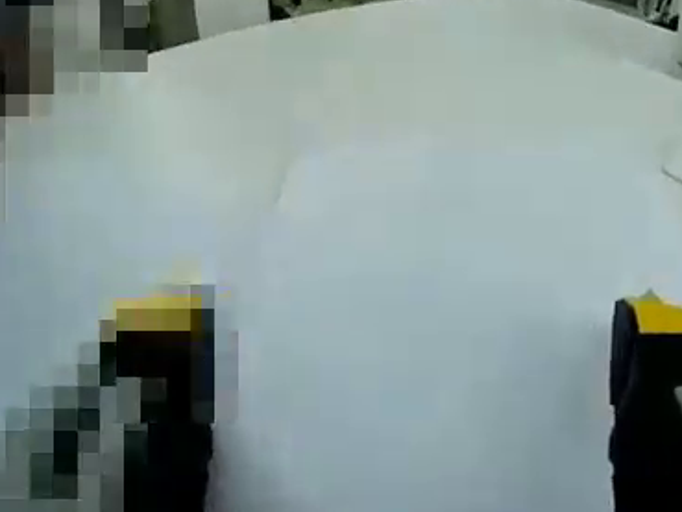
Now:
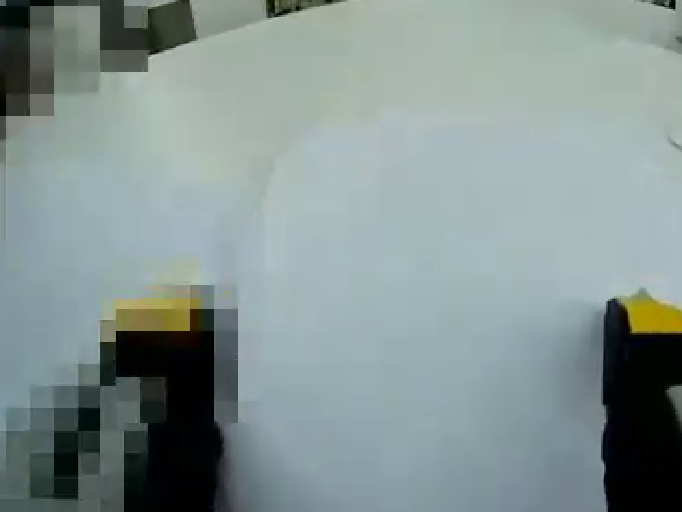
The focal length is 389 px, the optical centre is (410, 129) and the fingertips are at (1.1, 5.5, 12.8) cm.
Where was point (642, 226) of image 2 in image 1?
[637, 249]
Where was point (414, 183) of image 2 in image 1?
[422, 198]
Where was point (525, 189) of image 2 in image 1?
[529, 208]
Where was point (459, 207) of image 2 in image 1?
[466, 223]
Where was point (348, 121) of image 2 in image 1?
[358, 133]
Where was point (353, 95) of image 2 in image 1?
[363, 106]
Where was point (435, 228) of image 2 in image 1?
[444, 242]
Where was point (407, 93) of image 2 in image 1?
[415, 107]
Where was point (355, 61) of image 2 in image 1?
[364, 72]
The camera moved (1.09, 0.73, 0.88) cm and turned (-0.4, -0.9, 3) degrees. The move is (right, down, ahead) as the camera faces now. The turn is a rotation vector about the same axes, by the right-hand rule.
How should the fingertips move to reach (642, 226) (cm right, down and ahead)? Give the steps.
Same point in image 1: (637, 249)
Lens distortion: too large to triangulate
Estimated depth ≈ 14.6 cm
Right of the camera ≈ 10.3 cm
Down from the camera ≈ 4.3 cm
From the fingertips = (right, down, depth) − fingertips = (10.3, 4.3, 14.6) − (1.1, 5.5, 12.8) = (9.2, -1.2, 1.8) cm
Is that point where the fingertips would close? no
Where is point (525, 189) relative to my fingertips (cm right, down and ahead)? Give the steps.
Same point in image 1: (529, 208)
Lens distortion: too large to triangulate
Estimated depth ≈ 17.2 cm
Right of the camera ≈ 5.3 cm
Down from the camera ≈ 2.8 cm
From the fingertips = (right, down, depth) − fingertips = (5.3, 2.8, 17.2) − (1.1, 5.5, 12.8) = (4.2, -2.7, 4.4) cm
Is that point where the fingertips would close? no
